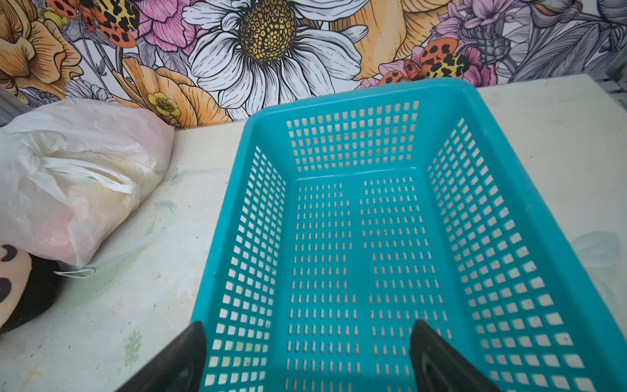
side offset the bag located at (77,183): 339 millimeters to the left
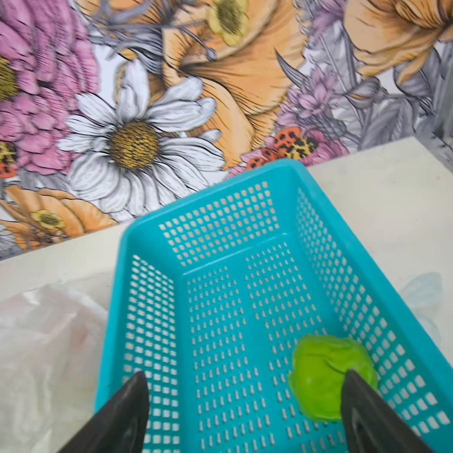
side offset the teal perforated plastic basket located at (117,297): 142 millimeters to the left
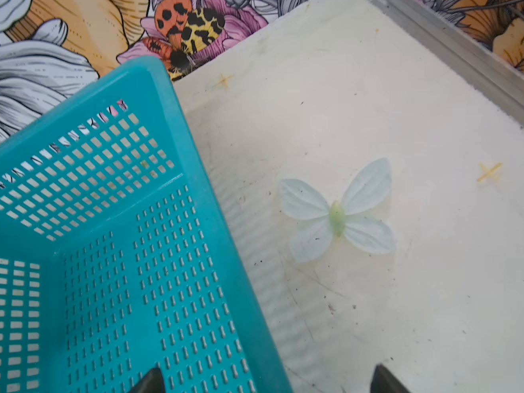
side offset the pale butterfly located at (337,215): 60 millimeters to the right
